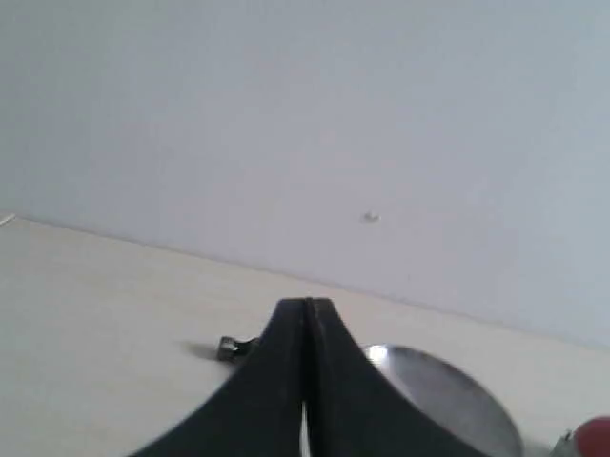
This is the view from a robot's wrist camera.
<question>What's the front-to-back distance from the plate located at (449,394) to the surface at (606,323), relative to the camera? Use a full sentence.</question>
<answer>The front-to-back separation from the plate located at (449,394) back to the surface at (606,323) is 208mm.</answer>
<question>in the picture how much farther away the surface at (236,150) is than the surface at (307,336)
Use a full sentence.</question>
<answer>Relative to the surface at (307,336), the surface at (236,150) is further back by 564mm.</answer>
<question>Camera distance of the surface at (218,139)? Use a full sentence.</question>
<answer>As far as I can tell, the surface at (218,139) is 655mm from the camera.</answer>
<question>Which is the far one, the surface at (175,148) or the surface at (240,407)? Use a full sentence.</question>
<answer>Comparing the surface at (240,407) and the surface at (175,148), the more distant object is the surface at (175,148).</answer>
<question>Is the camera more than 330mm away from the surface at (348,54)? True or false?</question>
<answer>true</answer>
